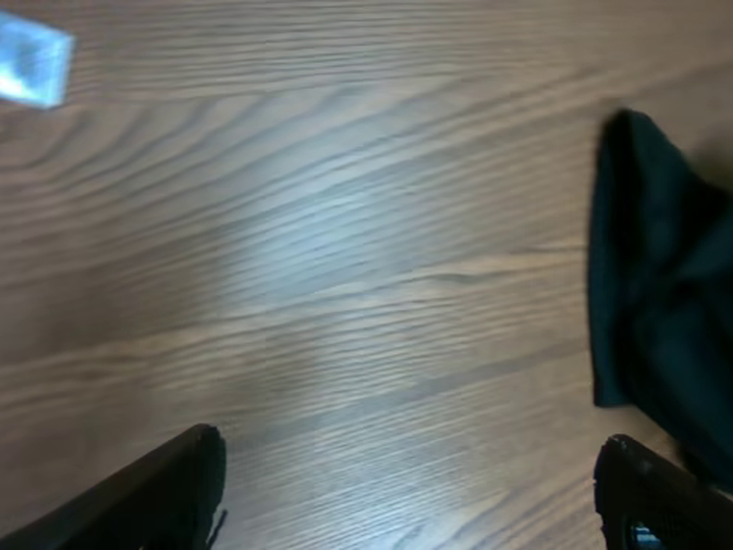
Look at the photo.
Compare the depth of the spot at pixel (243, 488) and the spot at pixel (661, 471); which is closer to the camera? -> spot at pixel (661, 471)
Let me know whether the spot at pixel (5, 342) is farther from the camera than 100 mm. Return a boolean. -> True
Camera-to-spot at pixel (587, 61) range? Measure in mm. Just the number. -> 345
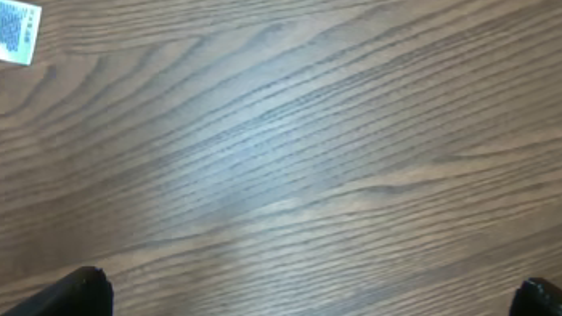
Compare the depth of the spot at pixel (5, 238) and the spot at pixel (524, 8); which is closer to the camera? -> spot at pixel (5, 238)
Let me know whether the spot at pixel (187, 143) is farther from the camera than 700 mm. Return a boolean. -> False
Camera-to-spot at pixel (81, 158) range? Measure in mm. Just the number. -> 328
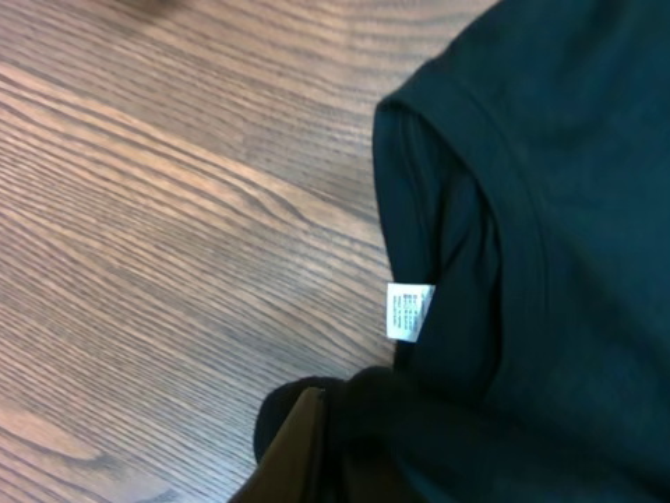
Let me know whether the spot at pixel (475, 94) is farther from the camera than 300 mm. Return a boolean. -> False
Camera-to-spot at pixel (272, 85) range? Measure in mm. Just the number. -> 217
